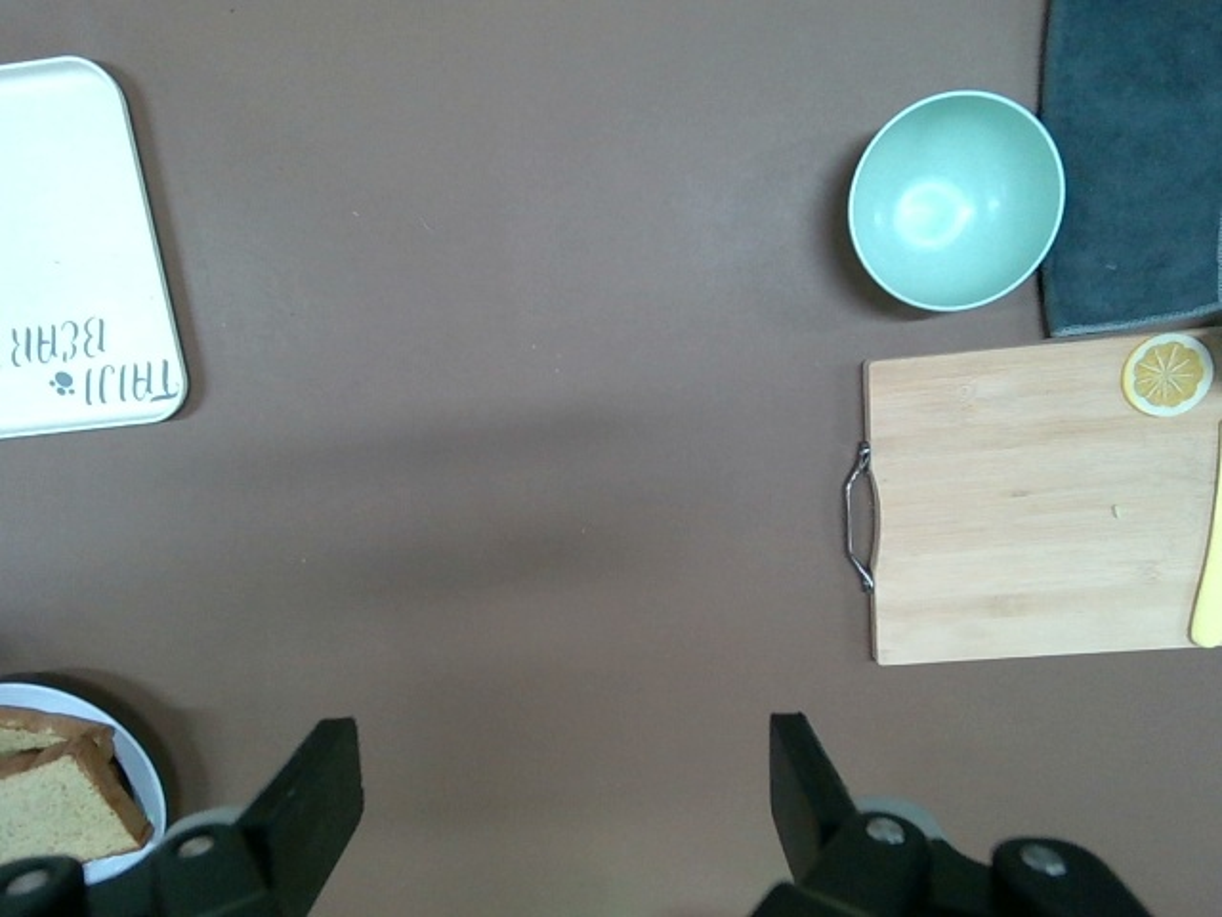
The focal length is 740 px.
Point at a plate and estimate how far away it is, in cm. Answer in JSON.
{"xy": [90, 354], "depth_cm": 57.9}
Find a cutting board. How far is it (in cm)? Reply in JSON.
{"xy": [1041, 511], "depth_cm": 53.9}
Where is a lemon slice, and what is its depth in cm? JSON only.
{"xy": [1169, 371], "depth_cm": 51.1}
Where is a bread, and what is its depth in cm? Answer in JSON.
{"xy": [65, 803], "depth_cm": 59.2}
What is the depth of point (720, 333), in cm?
54.3
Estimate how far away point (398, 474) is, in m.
0.582
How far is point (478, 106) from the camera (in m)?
0.523
